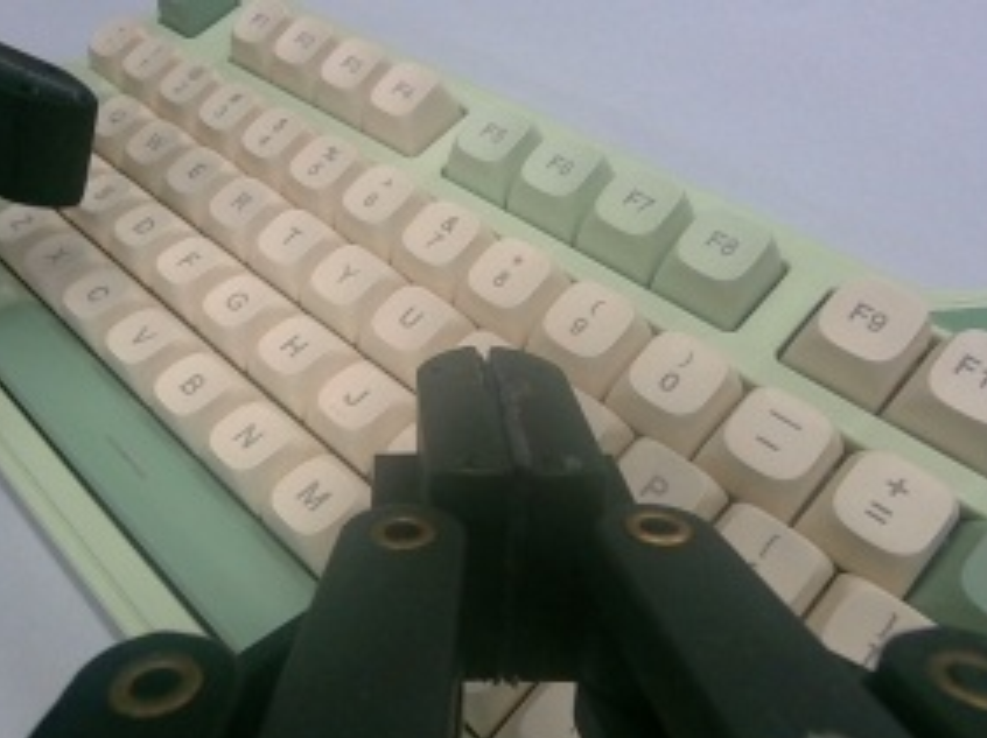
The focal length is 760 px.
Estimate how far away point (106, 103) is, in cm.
20.2
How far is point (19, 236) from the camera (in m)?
0.18
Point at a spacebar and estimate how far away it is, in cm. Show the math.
Position in the image: (232, 568)
Edge pixels: (104, 502), (173, 437)
Apparent size = sqrt((173 - 104)^2 + (502 - 437)^2) = 95 px
Physical size ≈ 1.7 cm
Distance = focal length * physical size / apparent size = 760 * 1.7 / 95 = 13.6 cm
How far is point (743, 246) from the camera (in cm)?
13.6
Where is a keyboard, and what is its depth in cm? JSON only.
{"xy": [344, 218], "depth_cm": 16.4}
